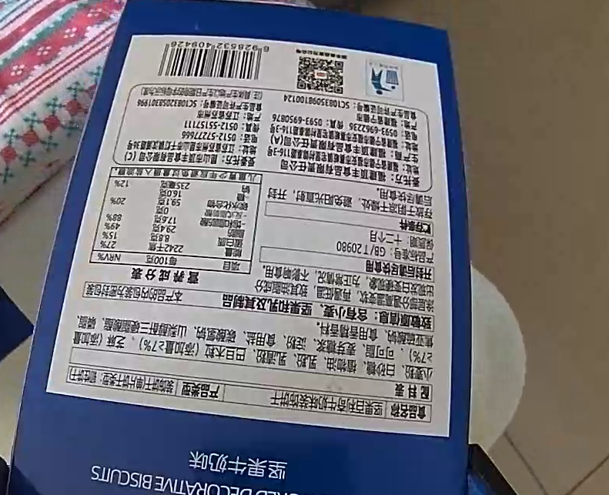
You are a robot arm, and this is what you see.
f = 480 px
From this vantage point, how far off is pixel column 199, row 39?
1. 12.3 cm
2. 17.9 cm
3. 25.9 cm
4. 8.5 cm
1
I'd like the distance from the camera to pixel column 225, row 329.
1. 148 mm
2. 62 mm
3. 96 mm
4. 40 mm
3
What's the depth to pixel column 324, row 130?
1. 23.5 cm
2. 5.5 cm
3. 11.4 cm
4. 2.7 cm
3
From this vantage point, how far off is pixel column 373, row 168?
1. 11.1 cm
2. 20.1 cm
1
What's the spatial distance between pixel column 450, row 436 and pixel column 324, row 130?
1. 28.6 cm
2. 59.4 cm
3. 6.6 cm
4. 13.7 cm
3
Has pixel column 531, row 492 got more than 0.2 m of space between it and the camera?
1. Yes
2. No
1
